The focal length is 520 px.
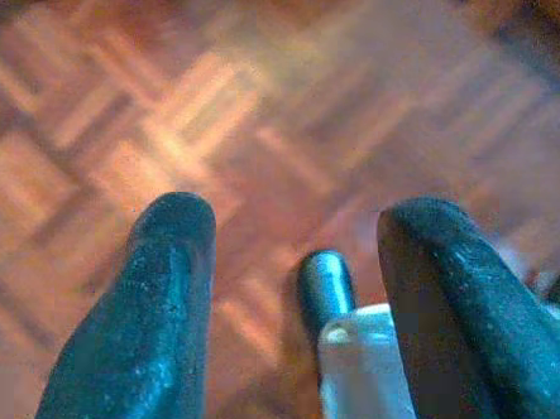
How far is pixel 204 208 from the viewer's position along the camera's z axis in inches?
3.76

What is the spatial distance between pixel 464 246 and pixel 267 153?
597 mm

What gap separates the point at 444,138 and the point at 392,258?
586mm

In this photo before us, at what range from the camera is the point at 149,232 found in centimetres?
7.8

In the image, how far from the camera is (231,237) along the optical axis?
677 mm

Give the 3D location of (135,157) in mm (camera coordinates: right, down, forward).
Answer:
(-196, -71, 683)

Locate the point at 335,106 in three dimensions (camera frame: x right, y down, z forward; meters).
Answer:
(0.070, -0.132, 0.652)

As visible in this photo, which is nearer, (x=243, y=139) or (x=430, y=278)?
(x=430, y=278)

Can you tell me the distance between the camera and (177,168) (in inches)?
26.84

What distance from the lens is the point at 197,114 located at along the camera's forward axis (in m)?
0.673

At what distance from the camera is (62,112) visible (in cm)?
69.8

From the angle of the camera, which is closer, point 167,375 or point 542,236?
point 167,375

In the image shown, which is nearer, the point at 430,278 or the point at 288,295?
the point at 430,278

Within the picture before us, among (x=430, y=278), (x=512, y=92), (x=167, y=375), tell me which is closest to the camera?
(x=167, y=375)

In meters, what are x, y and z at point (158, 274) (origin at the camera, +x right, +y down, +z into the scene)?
(-0.016, 0.009, 0.067)

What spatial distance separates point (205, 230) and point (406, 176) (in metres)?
0.590

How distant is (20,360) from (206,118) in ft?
1.475

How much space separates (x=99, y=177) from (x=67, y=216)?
72mm

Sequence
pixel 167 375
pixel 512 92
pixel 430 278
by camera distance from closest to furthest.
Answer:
1. pixel 167 375
2. pixel 430 278
3. pixel 512 92

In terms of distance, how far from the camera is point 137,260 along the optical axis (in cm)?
7.0

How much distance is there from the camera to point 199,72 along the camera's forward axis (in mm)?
670

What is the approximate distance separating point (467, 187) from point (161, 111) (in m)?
0.408

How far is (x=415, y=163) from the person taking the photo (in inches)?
25.55
